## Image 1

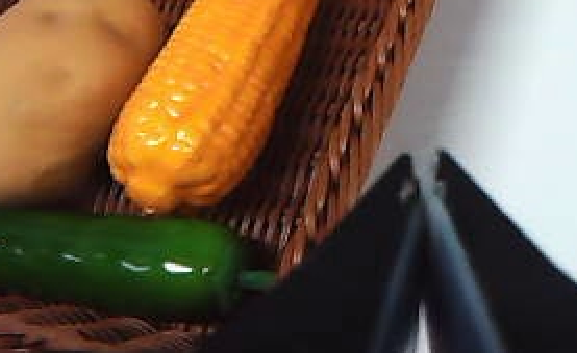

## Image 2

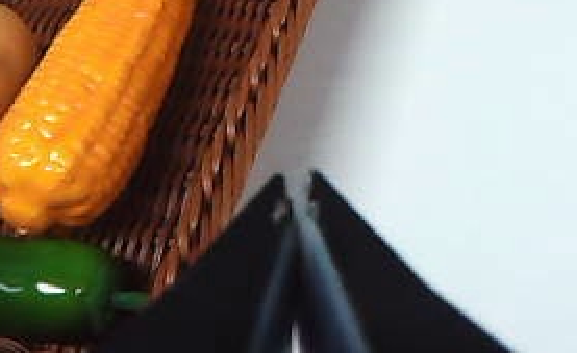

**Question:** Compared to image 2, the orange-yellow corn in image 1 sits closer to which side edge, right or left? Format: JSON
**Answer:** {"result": "right"}

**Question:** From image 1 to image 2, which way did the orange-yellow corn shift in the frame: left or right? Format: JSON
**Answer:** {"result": "left"}

